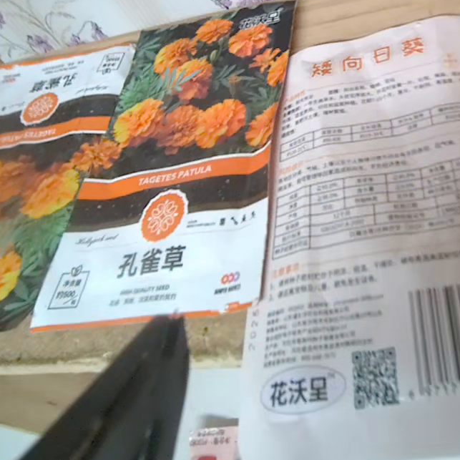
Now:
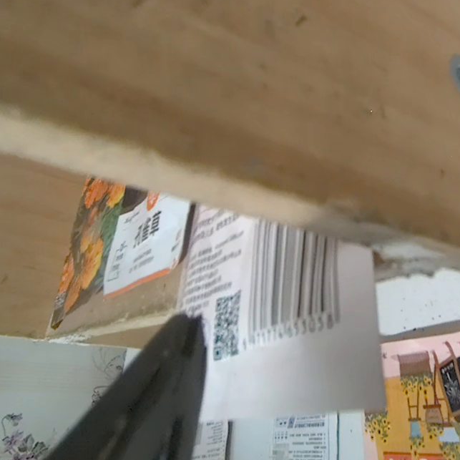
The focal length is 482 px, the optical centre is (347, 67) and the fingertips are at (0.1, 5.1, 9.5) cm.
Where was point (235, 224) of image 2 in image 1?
[368, 286]
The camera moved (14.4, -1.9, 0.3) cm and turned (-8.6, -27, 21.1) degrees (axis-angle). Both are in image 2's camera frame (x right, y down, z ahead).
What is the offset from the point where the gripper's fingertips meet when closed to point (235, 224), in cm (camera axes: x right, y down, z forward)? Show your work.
Same point in image 1: (368, 286)
Lens distortion: small
With the camera's turn undone = (368, 286) rotated by (8.6, 27, -21.1) degrees = (686, 165)
Disparity in x = 686 - 235 = 451 px
Pixels from centre = 686 - 347 = 339 px
Depth = (focal length × move right - pixels from centre × move ahead) / disparity = (482 × 14.4 - 339 × 0.3) / 451 = (6940.8 - 101.7) / 451 = 6839.1 / 451 = 15.2 cm
Right of the camera ≈ -3.5 cm
Down from the camera ≈ 4.6 cm
Offset = (right, down, depth) - fingertips = (-3.5, 4.6, 15.2) - (0.1, 5.1, 9.5) = (-3.6, -0.5, 5.7) cm
If I closed now, would that point be between the fingertips? no
